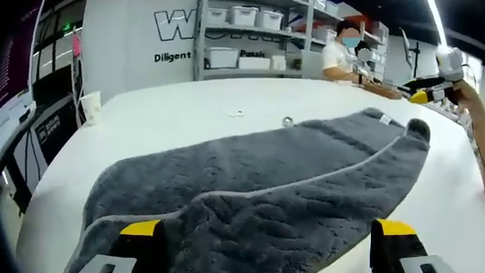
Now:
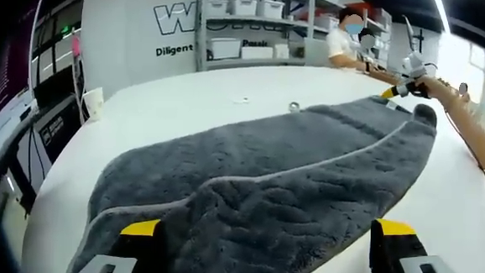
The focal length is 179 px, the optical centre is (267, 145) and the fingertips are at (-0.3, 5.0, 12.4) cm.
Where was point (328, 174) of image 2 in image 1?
[317, 191]
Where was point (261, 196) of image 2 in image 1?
[251, 211]
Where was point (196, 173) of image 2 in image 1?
[189, 186]
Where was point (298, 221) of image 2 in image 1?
[286, 236]
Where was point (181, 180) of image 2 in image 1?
[175, 192]
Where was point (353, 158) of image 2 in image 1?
[343, 175]
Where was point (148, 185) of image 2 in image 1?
[142, 195]
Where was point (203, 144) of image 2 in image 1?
[196, 158]
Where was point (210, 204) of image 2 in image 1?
[202, 218]
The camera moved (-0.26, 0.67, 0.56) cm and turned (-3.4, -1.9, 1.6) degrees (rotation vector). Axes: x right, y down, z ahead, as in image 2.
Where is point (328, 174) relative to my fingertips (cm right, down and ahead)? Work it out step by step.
Same point in image 1: (317, 191)
Lens distortion: small
Corrected for the turn = (317, 191) rotated by (3.4, 1.9, -1.6) degrees = (324, 179)
Parallax in y = 179 − 174 = 5 px, too small to triangulate
Depth by eye ≈ 18.1 cm
Right of the camera ≈ 6.6 cm
Down from the camera ≈ 3.1 cm
Offset = (right, down, depth) − fingertips = (6.6, 3.1, 18.1) − (-0.3, 5.0, 12.4) = (6.9, -1.9, 5.7) cm
If I closed now, would that point be between the fingertips? no
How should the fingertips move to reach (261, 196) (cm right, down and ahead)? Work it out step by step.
Same point in image 1: (251, 211)
Lens distortion: small
Corrected for the turn = (251, 211) rotated by (3.4, 1.9, -1.6) degrees = (259, 199)
Parallax in y = 199 − 196 = 3 px, too small to triangulate
Depth by eye ≈ 15.3 cm
Right of the camera = (x − centre x) × depth ÷ focal length = (261 − 267) × 15.3 ÷ 179 = -0.5 cm
Down from the camera = (y − centre y) × depth ÷ focal length = (196 − 145) × 15.3 ÷ 179 = 4.4 cm
Offset = (right, down, depth) − fingertips = (-0.5, 4.4, 15.3) − (-0.3, 5.0, 12.4) = (-0.2, -0.6, 2.9) cm
If I closed now, would that point be between the fingertips? no
